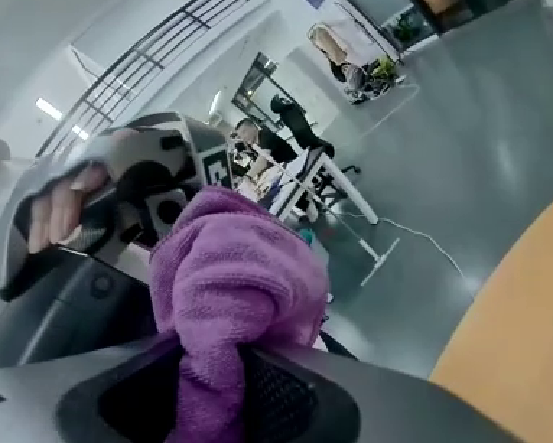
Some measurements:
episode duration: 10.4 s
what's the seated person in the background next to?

a white-legged table

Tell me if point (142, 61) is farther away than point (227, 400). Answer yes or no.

yes

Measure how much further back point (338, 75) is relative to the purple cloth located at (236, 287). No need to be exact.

by 3.8 m

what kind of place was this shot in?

It's a large indoor workspace with a smooth, shiny floor and a railing up above.

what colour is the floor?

The floor is a grey-green colour.

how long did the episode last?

The episode lasted 10.4 s.

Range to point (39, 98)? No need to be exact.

It's 2.1 m away.

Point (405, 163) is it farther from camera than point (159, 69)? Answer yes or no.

no

